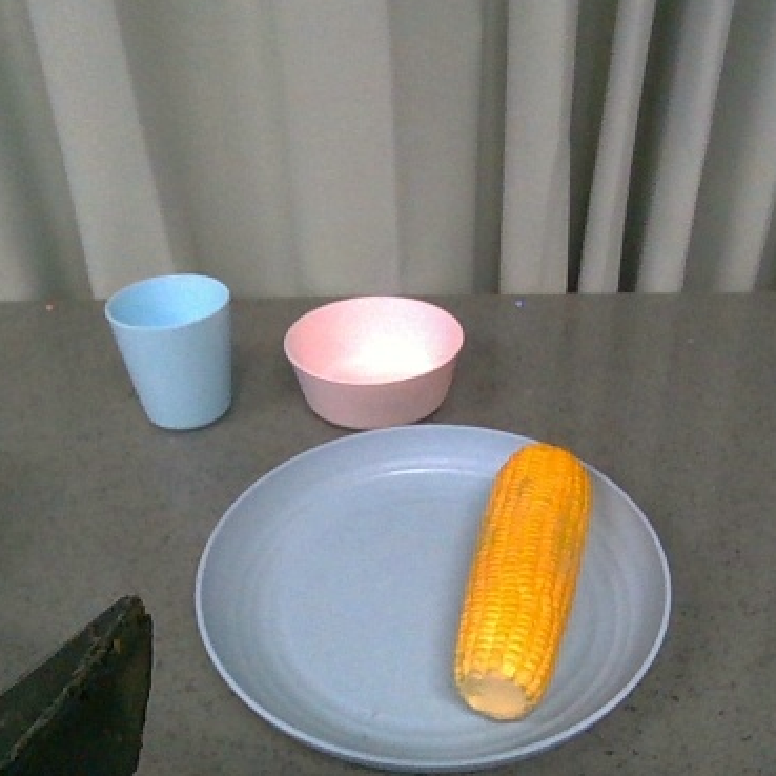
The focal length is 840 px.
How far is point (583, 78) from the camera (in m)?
0.628
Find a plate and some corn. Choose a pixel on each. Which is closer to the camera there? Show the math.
Plate: at (320, 585), depth ~ 42.4 cm
Corn: at (520, 573), depth ~ 36.9 cm
Depths: 36.9 < 42.4
Answer: corn
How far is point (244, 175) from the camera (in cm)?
69.3
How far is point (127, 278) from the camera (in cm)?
71.0
